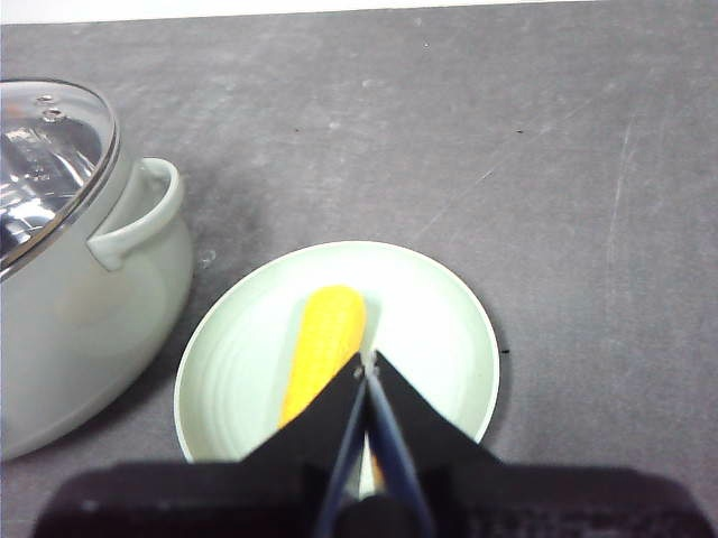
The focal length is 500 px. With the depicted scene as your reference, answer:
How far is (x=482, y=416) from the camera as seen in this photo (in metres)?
0.283

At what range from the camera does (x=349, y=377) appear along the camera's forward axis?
11.1 cm

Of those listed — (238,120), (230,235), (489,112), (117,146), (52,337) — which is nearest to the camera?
(52,337)

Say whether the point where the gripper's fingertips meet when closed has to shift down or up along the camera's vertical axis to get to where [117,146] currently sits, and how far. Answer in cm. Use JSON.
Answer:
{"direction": "up", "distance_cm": 9.8}

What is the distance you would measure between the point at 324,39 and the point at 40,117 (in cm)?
39.9

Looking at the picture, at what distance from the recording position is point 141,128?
584mm

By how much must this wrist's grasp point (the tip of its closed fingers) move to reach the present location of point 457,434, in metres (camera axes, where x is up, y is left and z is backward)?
(-0.003, -0.016, 0.045)

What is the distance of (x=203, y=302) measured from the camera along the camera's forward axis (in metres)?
0.397

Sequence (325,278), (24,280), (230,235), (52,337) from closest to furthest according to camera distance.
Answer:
(24,280), (52,337), (325,278), (230,235)

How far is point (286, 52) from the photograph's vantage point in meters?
0.665

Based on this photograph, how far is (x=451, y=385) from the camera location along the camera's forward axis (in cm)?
31.7

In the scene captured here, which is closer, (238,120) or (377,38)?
(238,120)

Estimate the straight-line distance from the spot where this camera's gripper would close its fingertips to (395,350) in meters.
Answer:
0.210

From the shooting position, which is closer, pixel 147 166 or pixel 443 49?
pixel 147 166

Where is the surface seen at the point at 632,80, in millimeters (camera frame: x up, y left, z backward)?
(191, -269, -518)

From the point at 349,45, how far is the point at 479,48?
0.167 metres

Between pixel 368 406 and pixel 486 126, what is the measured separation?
0.439 m

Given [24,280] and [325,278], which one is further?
[325,278]

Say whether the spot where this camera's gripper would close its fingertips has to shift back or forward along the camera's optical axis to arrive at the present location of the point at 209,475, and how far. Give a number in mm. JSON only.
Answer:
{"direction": "back", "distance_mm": 78}

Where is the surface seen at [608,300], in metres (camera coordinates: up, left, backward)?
(-0.023, -0.165, -0.349)

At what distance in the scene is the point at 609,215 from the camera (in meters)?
0.400

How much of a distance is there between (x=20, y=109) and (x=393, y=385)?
0.403 metres

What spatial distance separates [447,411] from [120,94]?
0.582 m

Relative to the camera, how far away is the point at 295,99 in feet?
1.913

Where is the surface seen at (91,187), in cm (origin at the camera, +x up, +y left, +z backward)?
(4.3, 15.0, -27.6)

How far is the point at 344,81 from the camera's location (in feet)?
1.954

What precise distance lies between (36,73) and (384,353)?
2.296ft
